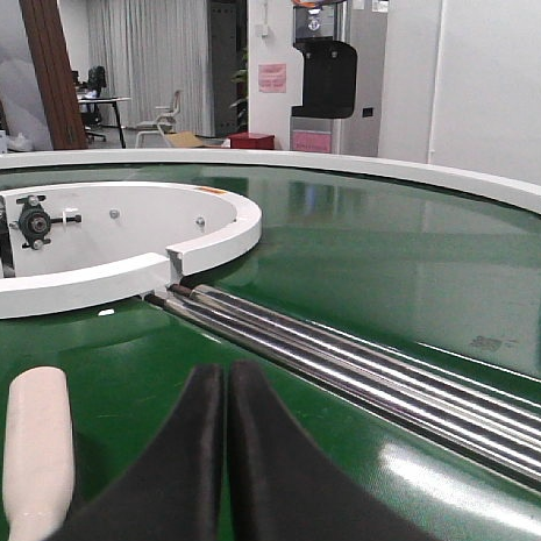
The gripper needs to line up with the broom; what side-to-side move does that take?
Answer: 10.1 centimetres to the left.
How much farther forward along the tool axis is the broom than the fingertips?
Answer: 16.1 centimetres.
